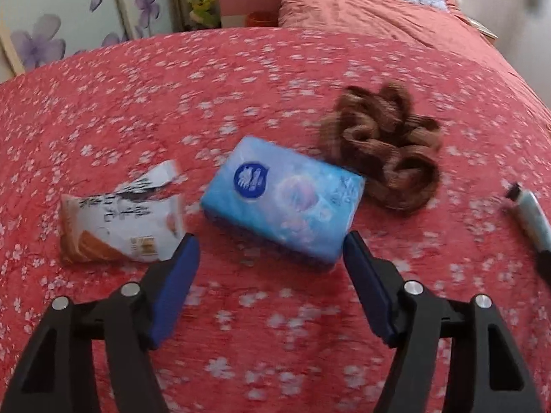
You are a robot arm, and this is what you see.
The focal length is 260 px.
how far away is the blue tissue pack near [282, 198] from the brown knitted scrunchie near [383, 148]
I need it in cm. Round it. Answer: Estimated: 6 cm.
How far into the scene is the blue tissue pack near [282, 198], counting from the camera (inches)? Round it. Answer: Its depth is about 5 in.
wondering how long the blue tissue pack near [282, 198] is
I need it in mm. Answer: 73 mm, roughly.
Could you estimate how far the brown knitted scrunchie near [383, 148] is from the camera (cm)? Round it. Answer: 14 cm, roughly.
